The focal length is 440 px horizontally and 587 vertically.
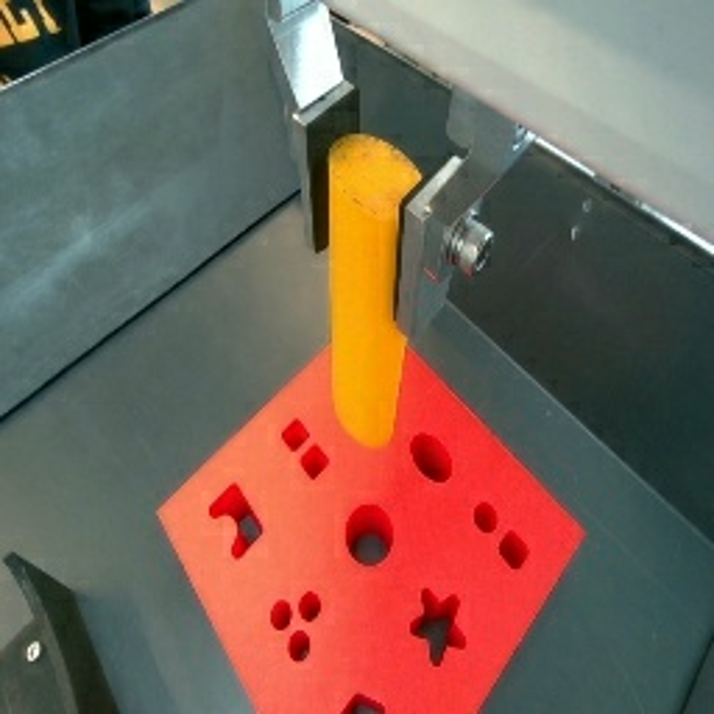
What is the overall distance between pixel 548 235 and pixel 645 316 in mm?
92

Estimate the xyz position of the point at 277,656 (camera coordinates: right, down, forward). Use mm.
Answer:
(-47, 149, 287)

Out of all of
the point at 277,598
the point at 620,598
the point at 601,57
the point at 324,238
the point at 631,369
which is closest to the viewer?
the point at 601,57

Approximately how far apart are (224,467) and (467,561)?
194mm

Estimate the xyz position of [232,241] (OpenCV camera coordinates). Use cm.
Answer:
(-14.5, -10.8, 54.1)

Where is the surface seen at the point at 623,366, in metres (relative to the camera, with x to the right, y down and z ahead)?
(0.235, 0.006, 0.369)

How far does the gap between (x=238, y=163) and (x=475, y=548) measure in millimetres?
433

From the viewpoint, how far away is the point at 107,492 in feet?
1.307

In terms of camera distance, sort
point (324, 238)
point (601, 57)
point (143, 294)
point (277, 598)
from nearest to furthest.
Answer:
point (601, 57) < point (324, 238) < point (277, 598) < point (143, 294)

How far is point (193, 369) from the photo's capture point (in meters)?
0.458

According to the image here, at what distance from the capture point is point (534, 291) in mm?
409

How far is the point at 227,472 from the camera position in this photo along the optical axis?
349mm

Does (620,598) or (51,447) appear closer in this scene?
(620,598)

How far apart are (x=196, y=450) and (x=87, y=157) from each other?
0.278 m

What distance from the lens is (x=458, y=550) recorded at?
0.315m

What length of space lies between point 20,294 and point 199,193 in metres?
0.202

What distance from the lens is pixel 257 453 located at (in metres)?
0.355

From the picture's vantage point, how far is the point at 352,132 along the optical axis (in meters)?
0.144

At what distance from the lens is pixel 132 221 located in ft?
1.610

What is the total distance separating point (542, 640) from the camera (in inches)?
12.99

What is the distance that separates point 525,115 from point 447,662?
0.920 feet

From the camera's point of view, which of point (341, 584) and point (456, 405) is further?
point (456, 405)

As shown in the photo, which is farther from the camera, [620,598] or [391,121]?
[391,121]
